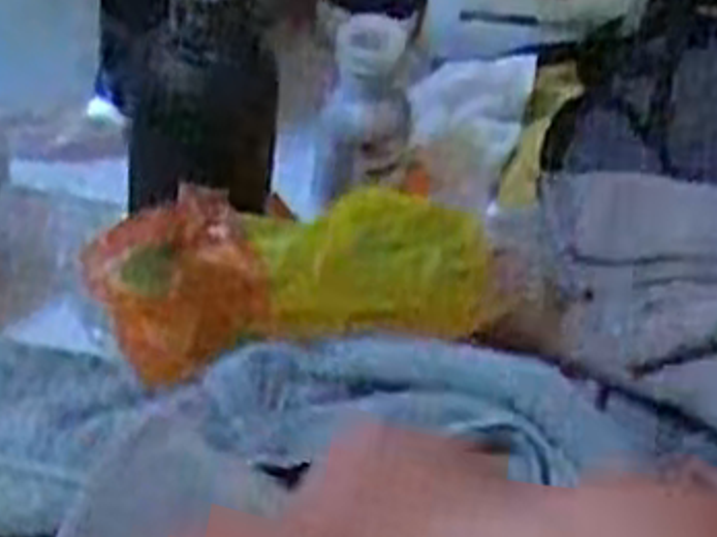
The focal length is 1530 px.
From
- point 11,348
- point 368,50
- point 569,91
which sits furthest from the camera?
point 569,91

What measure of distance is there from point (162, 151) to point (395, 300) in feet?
0.432

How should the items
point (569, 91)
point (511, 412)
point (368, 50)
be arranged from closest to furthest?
point (511, 412) < point (368, 50) < point (569, 91)

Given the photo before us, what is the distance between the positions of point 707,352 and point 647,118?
157 mm

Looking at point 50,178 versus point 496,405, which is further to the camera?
point 50,178

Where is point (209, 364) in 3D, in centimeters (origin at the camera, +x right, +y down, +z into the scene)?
(-6.3, 4.1, 65.0)

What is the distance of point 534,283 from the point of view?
2.267 feet

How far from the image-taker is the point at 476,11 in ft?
2.834

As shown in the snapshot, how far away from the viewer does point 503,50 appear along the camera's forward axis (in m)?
0.875

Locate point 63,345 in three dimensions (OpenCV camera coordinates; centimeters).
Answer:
(-12.9, 3.4, 66.3)

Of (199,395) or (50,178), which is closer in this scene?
(199,395)

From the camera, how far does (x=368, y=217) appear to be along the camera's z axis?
2.098ft

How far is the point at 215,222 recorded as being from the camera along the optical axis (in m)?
0.625

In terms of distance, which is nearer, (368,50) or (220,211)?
(220,211)

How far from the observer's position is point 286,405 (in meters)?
0.637

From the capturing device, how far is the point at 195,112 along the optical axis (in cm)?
67.4

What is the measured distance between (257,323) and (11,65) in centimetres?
21.3

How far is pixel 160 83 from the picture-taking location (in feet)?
2.184

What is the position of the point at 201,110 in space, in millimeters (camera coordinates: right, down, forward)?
(-69, -70, 672)

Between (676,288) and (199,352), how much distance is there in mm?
227

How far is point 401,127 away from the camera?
768 mm

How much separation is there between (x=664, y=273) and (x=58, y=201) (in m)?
0.306

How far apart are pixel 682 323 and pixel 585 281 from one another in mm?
47
